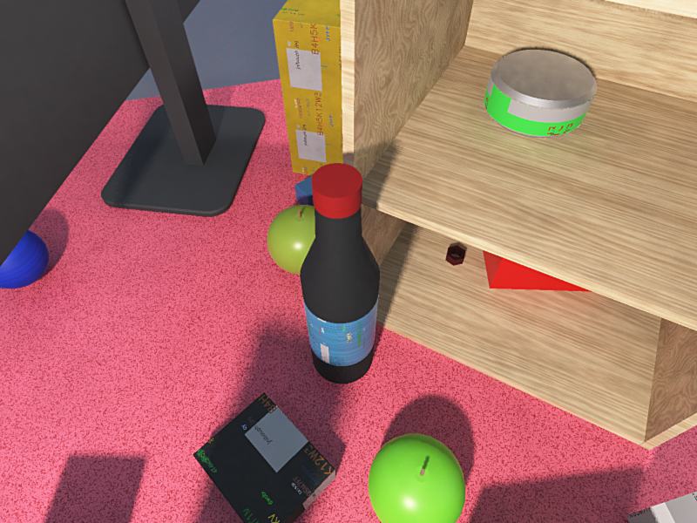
* **more remote of the can at 539,93 and the surface at 95,346:** surface at 95,346
* **which farther the bottle at 340,278 vs the box at 265,465:** box
* **the nut at 457,252 depth (meters):** 0.512
* **the surface at 455,334 z-depth (meters):** 0.454
* **the surface at 433,343 depth estimate (meters):** 0.449
* **the surface at 323,343 camera distance (meters):** 0.375
